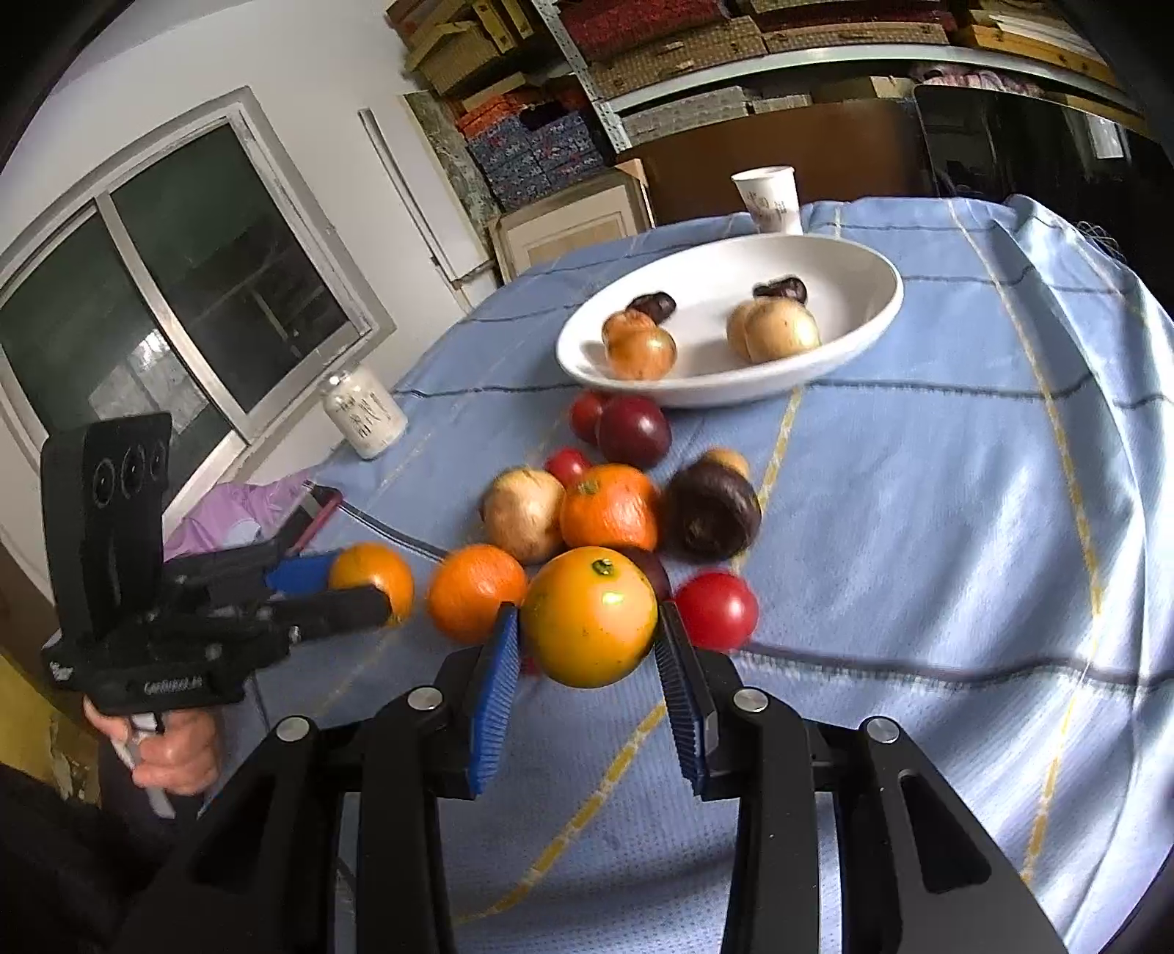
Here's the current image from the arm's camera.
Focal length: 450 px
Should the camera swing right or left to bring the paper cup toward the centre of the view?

right

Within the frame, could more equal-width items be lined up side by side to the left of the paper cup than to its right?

yes

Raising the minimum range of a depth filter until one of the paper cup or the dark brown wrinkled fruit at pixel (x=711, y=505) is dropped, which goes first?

the dark brown wrinkled fruit

